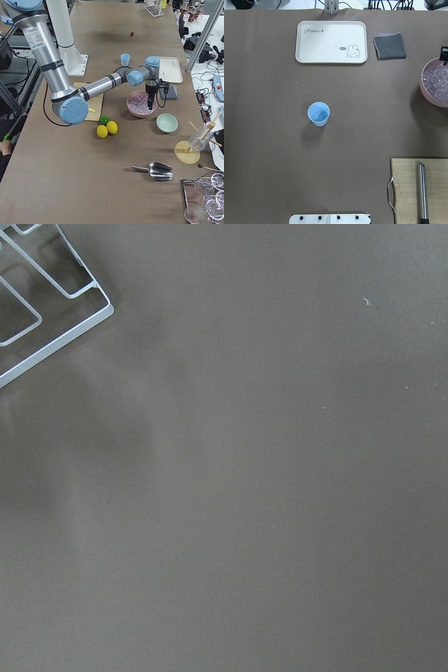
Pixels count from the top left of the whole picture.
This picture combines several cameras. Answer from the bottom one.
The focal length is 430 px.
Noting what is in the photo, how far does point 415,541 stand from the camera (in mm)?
360

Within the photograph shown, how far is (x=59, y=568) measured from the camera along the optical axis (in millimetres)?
363

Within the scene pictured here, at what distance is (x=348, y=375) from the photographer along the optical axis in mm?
378

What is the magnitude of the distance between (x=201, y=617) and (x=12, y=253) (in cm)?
36.5

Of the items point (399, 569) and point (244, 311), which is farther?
point (244, 311)

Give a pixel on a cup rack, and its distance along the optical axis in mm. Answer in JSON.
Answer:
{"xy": [12, 307], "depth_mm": 391}

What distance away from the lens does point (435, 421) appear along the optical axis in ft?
1.220

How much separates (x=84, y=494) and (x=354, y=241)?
33.0 cm

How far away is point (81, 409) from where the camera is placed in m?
0.380

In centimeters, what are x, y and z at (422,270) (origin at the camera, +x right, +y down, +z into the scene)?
(17.8, -15.9, 38.9)

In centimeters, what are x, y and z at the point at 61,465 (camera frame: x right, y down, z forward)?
(-14.0, 1.5, 37.4)

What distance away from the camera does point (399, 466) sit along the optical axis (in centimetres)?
36.8

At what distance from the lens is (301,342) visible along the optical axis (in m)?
0.383

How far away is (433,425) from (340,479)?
9.2 centimetres

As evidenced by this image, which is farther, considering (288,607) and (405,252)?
(405,252)

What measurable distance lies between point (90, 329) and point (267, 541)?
0.793 ft

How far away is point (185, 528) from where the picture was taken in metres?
0.365
